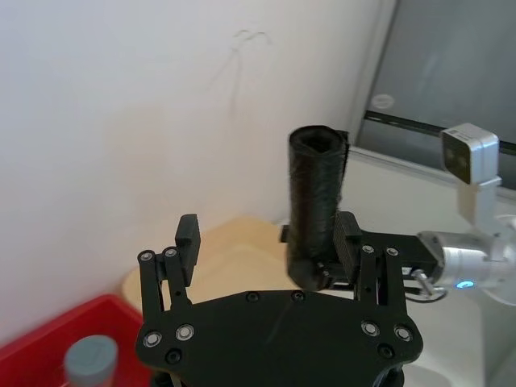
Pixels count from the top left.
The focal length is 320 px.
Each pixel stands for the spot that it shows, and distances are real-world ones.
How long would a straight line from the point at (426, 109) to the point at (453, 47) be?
About 202 mm.
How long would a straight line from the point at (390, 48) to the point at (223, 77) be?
About 860 mm.
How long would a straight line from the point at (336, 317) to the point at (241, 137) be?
About 554 mm.
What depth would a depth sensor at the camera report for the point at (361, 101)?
Depth: 1180 mm.
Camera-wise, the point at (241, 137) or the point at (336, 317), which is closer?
It's the point at (336, 317).
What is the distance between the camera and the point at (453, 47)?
Looks like 1028 mm.
